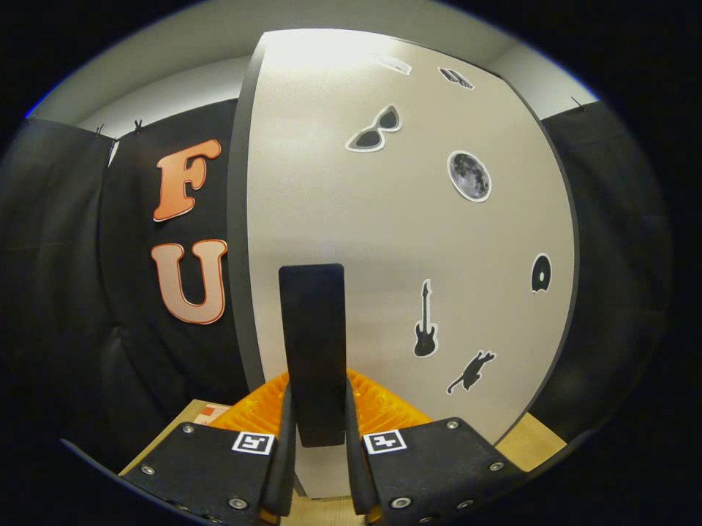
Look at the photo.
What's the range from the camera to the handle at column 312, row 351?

11.4cm

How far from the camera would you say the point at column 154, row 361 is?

60.3cm

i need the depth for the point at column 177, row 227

61.9cm

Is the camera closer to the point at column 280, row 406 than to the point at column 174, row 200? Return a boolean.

true

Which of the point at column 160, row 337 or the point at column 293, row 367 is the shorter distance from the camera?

the point at column 293, row 367

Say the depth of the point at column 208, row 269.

63.0cm

